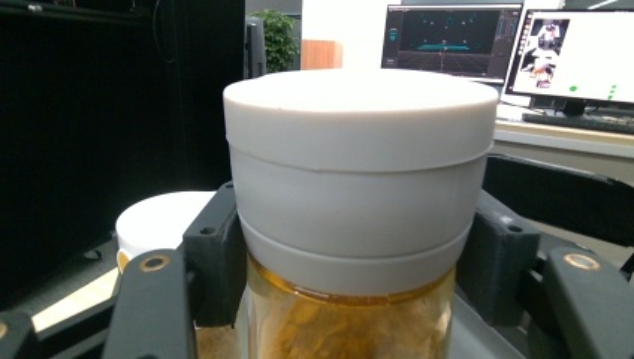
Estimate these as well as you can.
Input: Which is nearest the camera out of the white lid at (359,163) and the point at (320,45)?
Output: That's the white lid at (359,163).
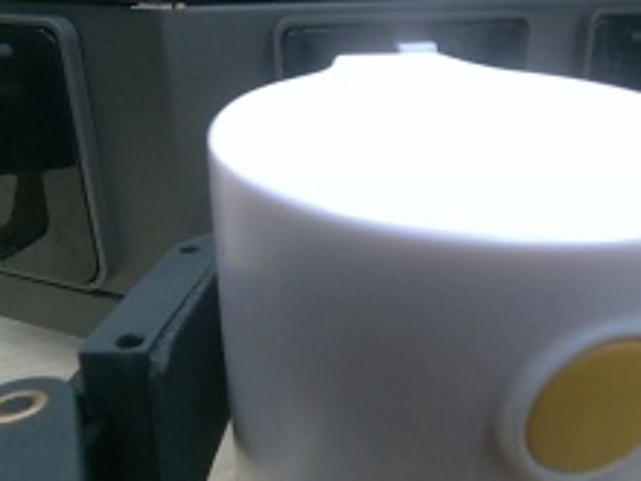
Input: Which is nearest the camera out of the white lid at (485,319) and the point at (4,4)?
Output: That's the white lid at (485,319).
